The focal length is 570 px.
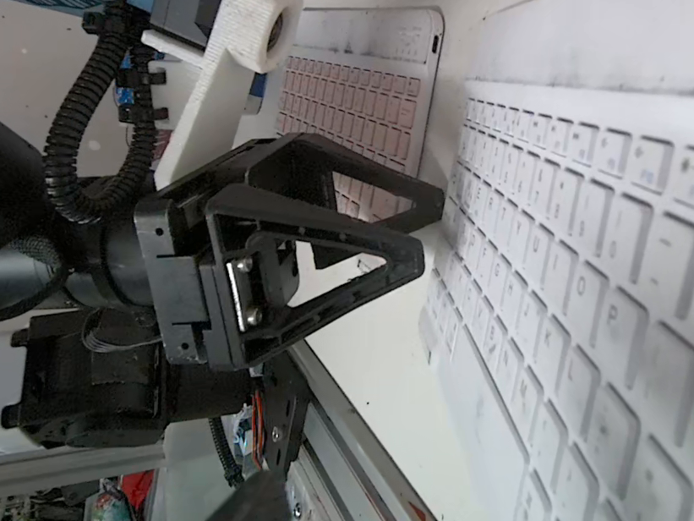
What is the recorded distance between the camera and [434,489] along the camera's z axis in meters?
0.293

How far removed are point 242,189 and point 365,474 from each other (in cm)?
19.3

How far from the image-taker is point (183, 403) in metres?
0.485

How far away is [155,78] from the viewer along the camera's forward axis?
0.270 meters

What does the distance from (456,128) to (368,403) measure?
16.6 cm

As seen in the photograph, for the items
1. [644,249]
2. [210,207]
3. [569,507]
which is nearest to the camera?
[644,249]

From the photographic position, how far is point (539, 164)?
168 mm

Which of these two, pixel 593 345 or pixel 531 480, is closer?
pixel 593 345

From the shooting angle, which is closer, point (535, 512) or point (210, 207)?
point (535, 512)

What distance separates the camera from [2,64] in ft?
2.230

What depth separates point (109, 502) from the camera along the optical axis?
100.4 centimetres

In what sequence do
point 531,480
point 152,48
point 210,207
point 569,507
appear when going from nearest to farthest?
point 569,507 < point 531,480 < point 210,207 < point 152,48

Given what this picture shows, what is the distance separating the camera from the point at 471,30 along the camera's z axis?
0.888ft

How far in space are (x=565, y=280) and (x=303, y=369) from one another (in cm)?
33.0

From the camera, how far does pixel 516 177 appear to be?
0.190 m

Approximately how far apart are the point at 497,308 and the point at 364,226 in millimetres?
67

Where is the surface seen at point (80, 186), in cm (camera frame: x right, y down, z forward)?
(-10.5, -3.2, 28.0)

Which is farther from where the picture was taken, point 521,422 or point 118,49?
point 118,49

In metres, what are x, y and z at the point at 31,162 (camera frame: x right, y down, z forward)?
(-0.117, -0.039, 0.265)

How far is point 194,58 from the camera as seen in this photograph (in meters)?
0.249

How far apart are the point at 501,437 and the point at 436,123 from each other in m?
0.171

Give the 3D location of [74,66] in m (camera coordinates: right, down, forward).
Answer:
(-0.276, -0.199, 0.697)

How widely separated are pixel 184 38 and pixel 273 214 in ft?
0.254
